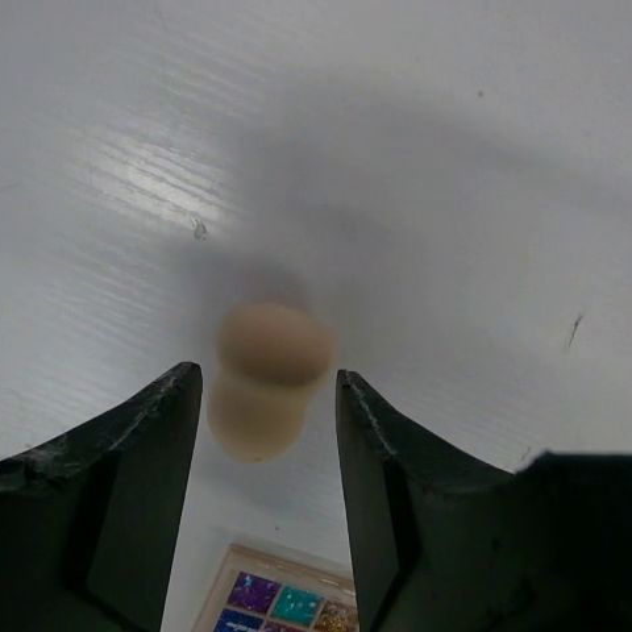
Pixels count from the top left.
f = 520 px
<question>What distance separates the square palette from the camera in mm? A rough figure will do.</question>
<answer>Roughly 210 mm</answer>
